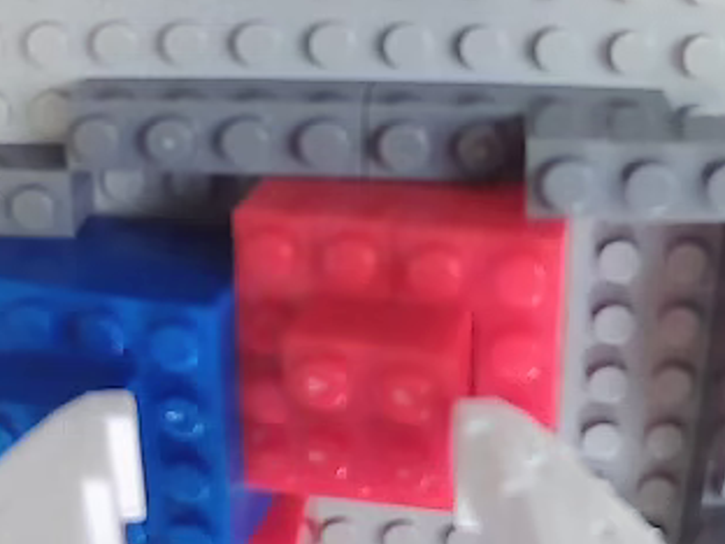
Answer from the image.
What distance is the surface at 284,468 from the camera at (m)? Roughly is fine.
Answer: 0.12 m
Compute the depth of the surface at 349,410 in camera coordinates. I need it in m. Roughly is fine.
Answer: 0.11 m
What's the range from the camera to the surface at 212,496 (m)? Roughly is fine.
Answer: 0.12 m
